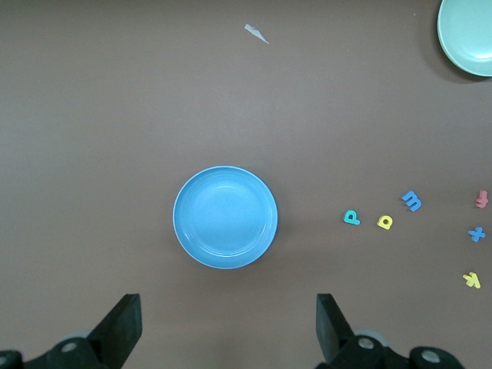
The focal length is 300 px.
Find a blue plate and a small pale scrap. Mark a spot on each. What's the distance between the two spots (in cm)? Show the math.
Blue plate: pixel (224, 217), depth ≈ 58.1 cm
Small pale scrap: pixel (254, 31), depth ≈ 55.6 cm
Offset in the image plane ≈ 35.6 cm
Depth offset = 58.1 − 55.6 = 2.5 cm
Total distance = √(offset in the image plane² + depth offset²) = √(35.6² + 2.5²) = 35.7 cm
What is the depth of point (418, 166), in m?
0.574
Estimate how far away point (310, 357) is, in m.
0.609
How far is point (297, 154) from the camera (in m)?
0.575
